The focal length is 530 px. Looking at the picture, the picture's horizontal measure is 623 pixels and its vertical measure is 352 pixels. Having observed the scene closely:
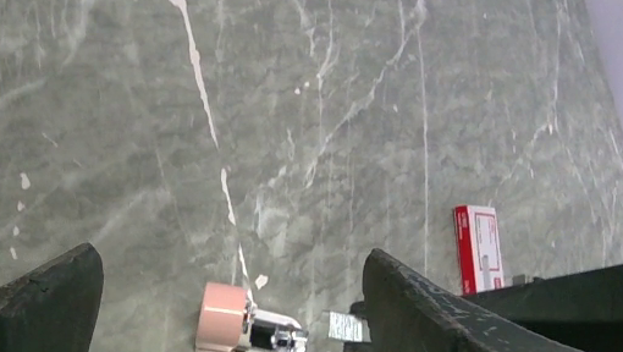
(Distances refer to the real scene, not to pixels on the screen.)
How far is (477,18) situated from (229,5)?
0.938ft

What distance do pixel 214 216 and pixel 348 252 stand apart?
97 millimetres

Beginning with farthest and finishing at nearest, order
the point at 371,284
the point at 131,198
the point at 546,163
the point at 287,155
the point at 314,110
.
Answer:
the point at 546,163
the point at 314,110
the point at 287,155
the point at 131,198
the point at 371,284

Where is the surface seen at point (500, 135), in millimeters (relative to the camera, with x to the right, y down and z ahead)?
(164, -36, 488)

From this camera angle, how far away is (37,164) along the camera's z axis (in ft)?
0.709

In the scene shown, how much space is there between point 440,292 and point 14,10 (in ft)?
0.720

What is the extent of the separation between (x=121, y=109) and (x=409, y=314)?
190 millimetres

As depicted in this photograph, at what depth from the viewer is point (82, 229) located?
0.223m

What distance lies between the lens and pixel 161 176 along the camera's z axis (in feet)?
0.837

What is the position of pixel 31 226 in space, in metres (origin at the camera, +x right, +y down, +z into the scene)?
(-0.118, 0.021, 0.209)

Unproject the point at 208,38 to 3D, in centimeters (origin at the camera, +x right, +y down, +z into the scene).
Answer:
(-5.9, -7.7, 29.5)

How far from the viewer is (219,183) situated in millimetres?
277

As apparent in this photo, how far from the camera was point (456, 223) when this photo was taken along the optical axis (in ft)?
1.339

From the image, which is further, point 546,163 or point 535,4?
point 535,4

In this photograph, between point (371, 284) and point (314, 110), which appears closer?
point (371, 284)

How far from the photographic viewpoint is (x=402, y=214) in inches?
14.62

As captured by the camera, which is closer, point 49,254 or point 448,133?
point 49,254

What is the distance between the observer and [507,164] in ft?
1.588

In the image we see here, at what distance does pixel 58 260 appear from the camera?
0.392 feet

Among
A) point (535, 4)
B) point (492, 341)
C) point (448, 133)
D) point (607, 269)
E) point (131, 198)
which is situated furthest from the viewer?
point (535, 4)

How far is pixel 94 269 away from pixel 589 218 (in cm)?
54.9

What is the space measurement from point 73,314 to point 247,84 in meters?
0.206

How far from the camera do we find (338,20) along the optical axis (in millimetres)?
375
